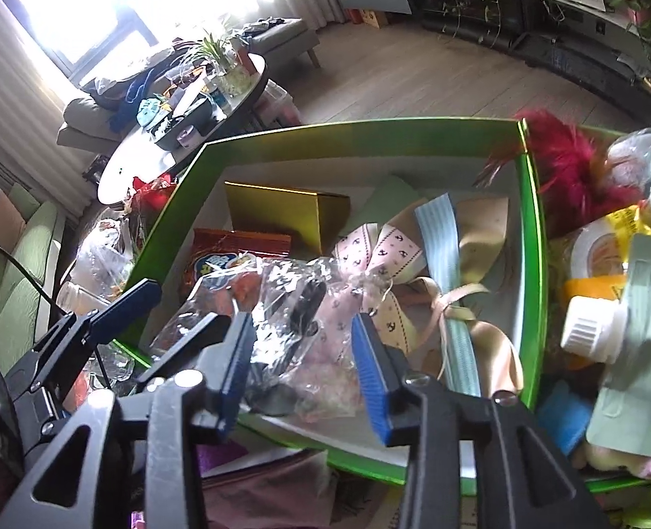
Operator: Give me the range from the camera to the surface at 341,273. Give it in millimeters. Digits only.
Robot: 163
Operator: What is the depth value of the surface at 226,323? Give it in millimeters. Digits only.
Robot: 130
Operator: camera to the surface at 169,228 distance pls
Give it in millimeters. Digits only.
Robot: 240
